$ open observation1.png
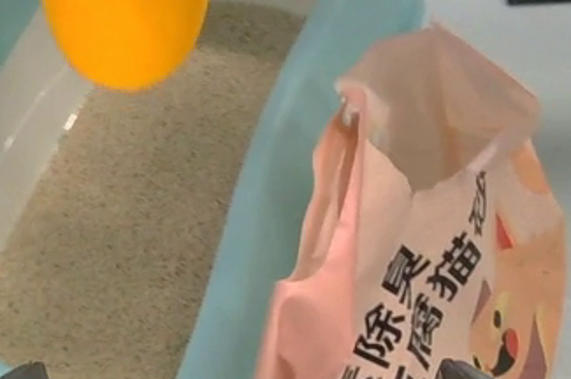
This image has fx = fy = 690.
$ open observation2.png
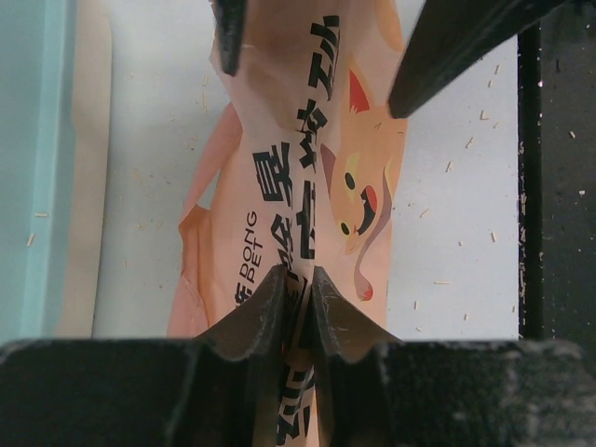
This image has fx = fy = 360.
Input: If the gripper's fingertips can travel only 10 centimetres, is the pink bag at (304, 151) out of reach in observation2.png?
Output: no
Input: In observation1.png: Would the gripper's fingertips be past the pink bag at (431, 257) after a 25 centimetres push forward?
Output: yes
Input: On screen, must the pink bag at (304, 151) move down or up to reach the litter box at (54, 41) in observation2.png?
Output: up
